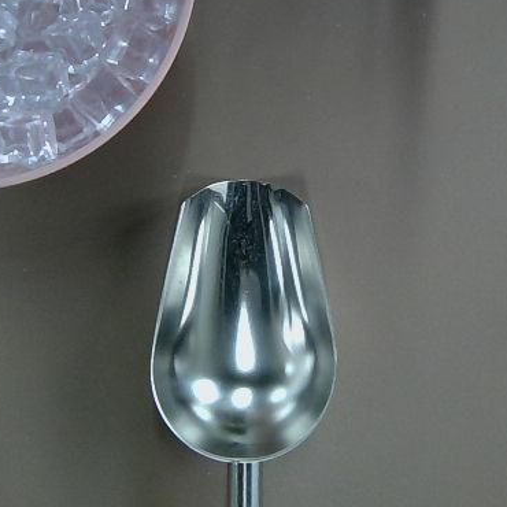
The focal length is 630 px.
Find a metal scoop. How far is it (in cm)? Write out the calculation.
Pixel: (245, 344)
Edge pixels: (152, 354), (335, 354)
Size in pixels = 335 − 152 = 183 px
Physical size ≈ 9.6 cm
Distance from the camera = focal length × physical size ÷ size in pixels = 630 × 9.6 ÷ 183 = 33.0 cm
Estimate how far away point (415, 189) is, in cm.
37.5
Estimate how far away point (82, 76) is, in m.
0.293
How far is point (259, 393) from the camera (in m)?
0.338
